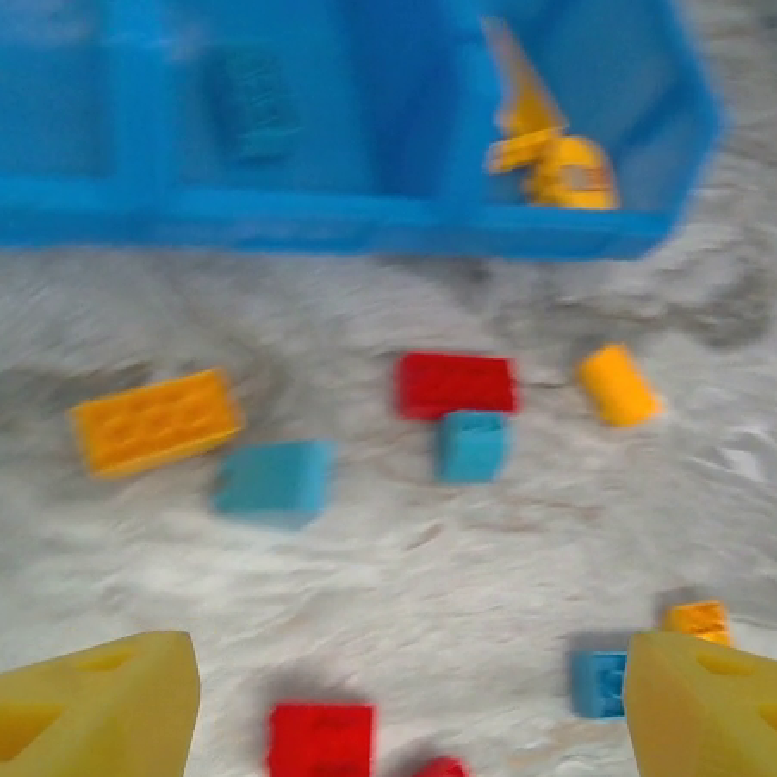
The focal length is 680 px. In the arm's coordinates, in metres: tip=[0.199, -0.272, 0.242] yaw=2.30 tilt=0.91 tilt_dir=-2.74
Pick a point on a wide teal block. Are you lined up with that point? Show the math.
Wide teal block: at (274, 481)
Spot straight below the gripper: (205, 685)
Gap right in the image ≈ 0.015 m
Gap up in the image ≈ 0.082 m
Image right, in the arm's axes = (cos(yaw), sin(yaw)) = (cos(2.30), sin(2.30)) = (-0.666, 0.746)
Image up, in the arm's axes = (-sin(yaw), cos(yaw)) = (-0.746, -0.666)
Move = gap right × image right + gap up × image up = 0.015 × (-0.666, 0.746) + 0.082 × (-0.746, -0.666) = (-0.071, -0.043) m
Target = tip + move = (0.199, -0.272) + (-0.071, -0.043) = (0.128, -0.315) m
Length of the move = √((-0.071)² + (-0.043)²) = 0.083 m
Lined up (within 0.02 m)? 0.083 ≥ 0.02, so no
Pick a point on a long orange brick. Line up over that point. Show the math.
Long orange brick: at (155, 419)
Spot straight below the gripper: (205, 685)
Gap right in the image ≈ -0.037 m
Gap up in the image ≈ 0.108 m
Image right, in the arm's axes = (cos(yaw), sin(yaw)) = (cos(2.30), sin(2.30)) = (-0.666, 0.746)
Image up, in the arm's axes = (-sin(yaw), cos(yaw)) = (-0.746, -0.666)
Move = gap right × image right + gap up × image up = -0.037 × (-0.666, 0.746) + 0.108 × (-0.746, -0.666) = (-0.056, -0.100) m
Target = tip + move = (0.199, -0.272) + (-0.056, -0.100) = (0.143, -0.372) m
Length of the move = √((-0.056)² + (-0.100)²) = 0.115 m
Already lined up (within 0.02 m)? 0.115 ≥ 0.02, so no
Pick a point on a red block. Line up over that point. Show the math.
Red block: at (457, 385)
Spot straight below the gripper: (205, 685)
Gap right in the image ≈ 0.109 m
Gap up in the image ≈ 0.149 m
Image right, in the arm's axes = (cos(yaw), sin(yaw)) = (cos(2.30), sin(2.30)) = (-0.666, 0.746)
Image up, in the arm's axes = (-sin(yaw), cos(yaw)) = (-0.746, -0.666)
Move = gap right × image right + gap up × image up = 0.109 × (-0.666, 0.746) + 0.149 × (-0.746, -0.666) = (-0.184, -0.018) m
Target = tip + move = (0.199, -0.272) + (-0.184, -0.018) = (0.015, -0.290) m
Length of the move = √((-0.184)² + (-0.018)²) = 0.185 m
Already lined up (within 0.02 m)? 0.185 ≥ 0.02, so no
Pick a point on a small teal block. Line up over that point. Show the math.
Small teal block: at (474, 445)
Spot straight below the gripper: (205, 685)
Gap right in the image ≈ 0.116 m
Gap up in the image ≈ 0.115 m
Image right, in the arm's axes = (cos(yaw), sin(yaw)) = (cos(2.30), sin(2.30)) = (-0.666, 0.746)
Image up, in the arm's axes = (-sin(yaw), cos(yaw)) = (-0.746, -0.666)
Move = gap right × image right + gap up × image up = 0.116 × (-0.666, 0.746) + 0.115 × (-0.746, -0.666) = (-0.163, 0.010) m
Target = tip + move = (0.199, -0.272) + (-0.163, 0.010) = (0.036, -0.262) m
Length of the move = √((-0.163)² + 0.010²) = 0.163 m
Already lined up (within 0.02 m)? 0.163 ≥ 0.02, so no
